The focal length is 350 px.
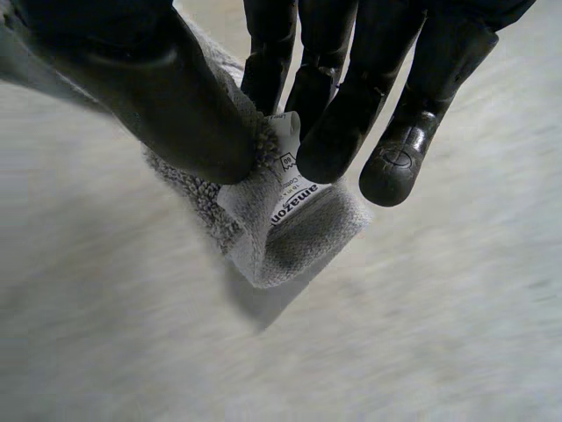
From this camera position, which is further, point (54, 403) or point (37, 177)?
point (37, 177)

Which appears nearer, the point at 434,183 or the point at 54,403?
the point at 54,403

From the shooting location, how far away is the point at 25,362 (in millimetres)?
515

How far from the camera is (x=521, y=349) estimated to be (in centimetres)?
54.1

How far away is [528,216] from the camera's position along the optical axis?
1.995 feet

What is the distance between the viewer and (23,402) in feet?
1.639

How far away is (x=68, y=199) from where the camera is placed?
59.2 centimetres

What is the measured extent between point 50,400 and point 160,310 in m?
0.195

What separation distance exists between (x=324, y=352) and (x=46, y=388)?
1.367ft

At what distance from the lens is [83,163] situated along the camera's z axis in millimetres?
612

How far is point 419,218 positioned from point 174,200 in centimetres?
42.5

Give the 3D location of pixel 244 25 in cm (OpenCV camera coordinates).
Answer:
(-6.9, -37.5, 70.9)

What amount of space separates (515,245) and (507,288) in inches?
3.07

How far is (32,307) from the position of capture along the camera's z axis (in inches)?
21.20

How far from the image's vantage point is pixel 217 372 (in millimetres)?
517

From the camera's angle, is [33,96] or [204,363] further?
[33,96]

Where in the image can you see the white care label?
[294, 189]

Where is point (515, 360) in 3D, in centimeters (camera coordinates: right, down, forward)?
(37.1, 23.8, 53.7)
